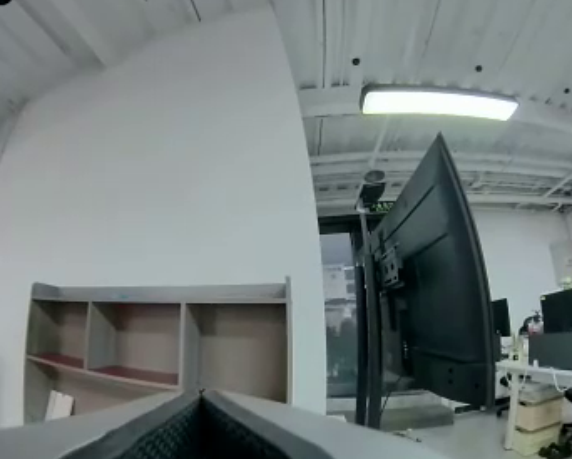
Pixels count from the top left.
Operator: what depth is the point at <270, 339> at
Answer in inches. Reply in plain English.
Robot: In camera coordinates, the point at <270, 339> has a depth of 25.6 in.
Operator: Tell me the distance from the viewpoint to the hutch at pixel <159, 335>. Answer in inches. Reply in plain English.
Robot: The distance from the camera to the hutch at pixel <159, 335> is 25.4 in.
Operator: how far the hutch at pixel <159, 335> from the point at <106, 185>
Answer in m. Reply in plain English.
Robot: The point at <106, 185> lies at a distance from the hutch at pixel <159, 335> of about 0.661 m.
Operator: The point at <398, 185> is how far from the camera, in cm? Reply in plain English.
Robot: From the lens, the point at <398, 185> is about 328.2 cm away.
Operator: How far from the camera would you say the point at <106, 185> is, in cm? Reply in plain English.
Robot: The range from the camera to the point at <106, 185> is 84.7 cm.
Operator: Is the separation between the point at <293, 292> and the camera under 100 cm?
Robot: yes
